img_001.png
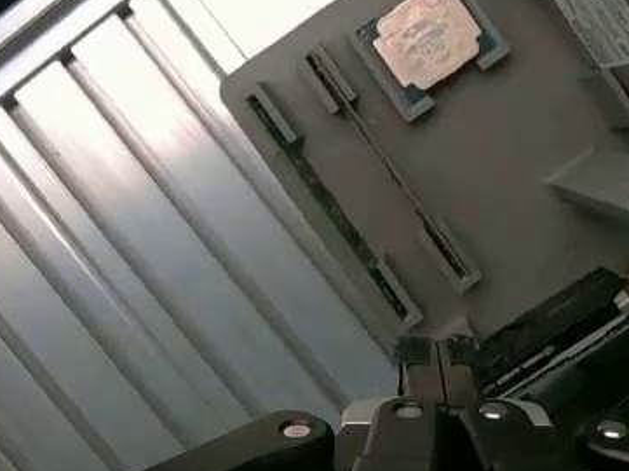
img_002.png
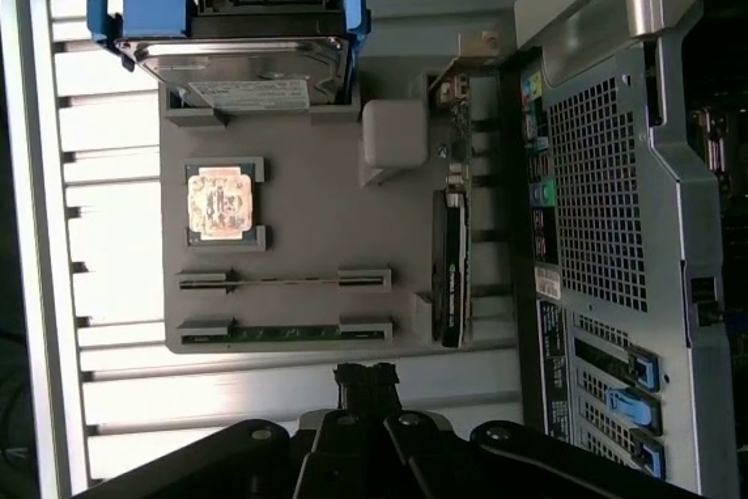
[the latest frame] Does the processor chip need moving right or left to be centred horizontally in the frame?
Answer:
right
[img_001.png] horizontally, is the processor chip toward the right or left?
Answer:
right
